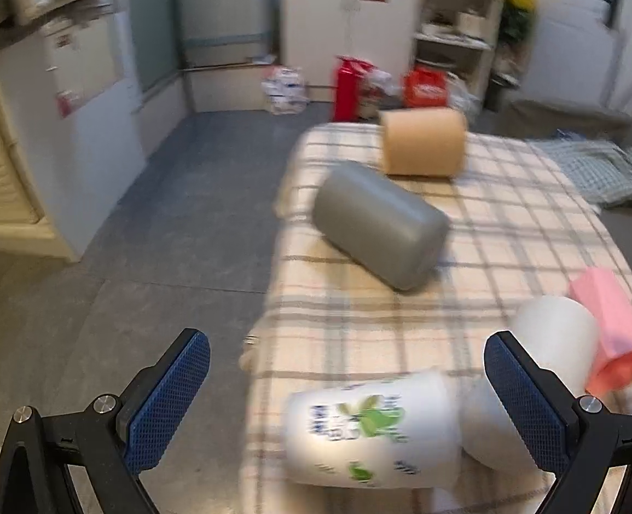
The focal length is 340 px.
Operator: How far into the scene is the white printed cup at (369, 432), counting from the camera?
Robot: 14.2cm
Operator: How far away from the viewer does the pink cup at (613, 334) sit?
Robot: 16.2cm
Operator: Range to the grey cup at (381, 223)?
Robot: 23.9cm
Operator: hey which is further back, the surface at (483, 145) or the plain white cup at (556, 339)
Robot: The surface at (483, 145)
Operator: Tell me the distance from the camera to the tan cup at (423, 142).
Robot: 32.7cm
